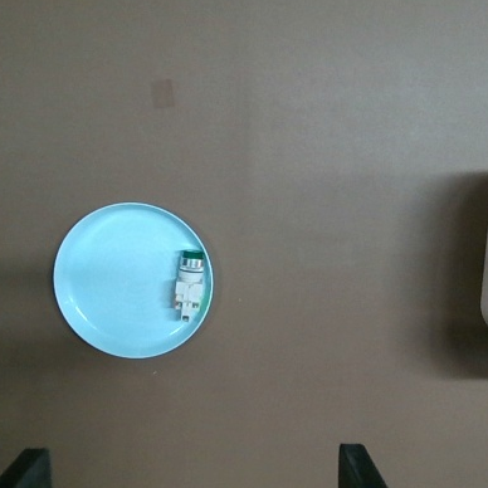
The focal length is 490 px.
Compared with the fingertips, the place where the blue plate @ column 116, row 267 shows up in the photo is higher.
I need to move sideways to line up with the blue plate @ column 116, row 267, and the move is 5 inches left.
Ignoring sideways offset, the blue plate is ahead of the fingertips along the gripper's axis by 17 inches.
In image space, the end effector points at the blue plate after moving up.
